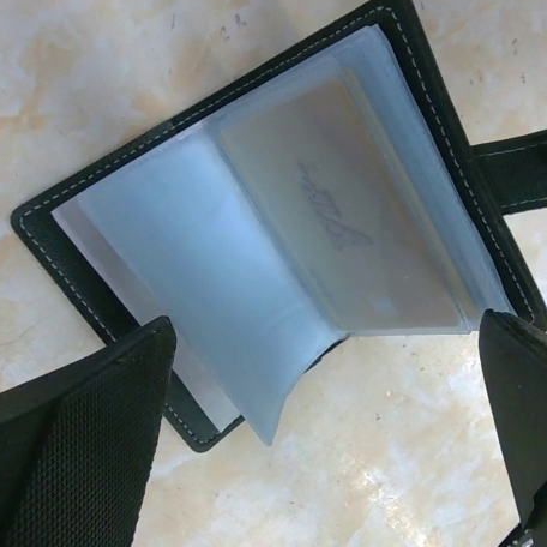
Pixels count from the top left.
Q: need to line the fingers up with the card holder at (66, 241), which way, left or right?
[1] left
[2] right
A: 1
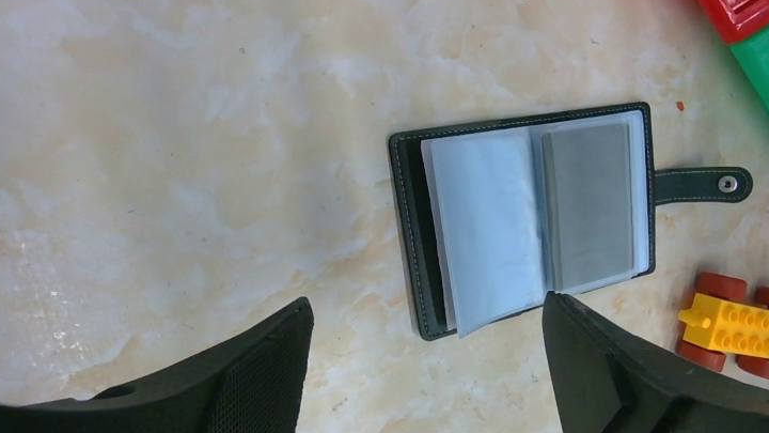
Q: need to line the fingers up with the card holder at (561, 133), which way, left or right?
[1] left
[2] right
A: 2
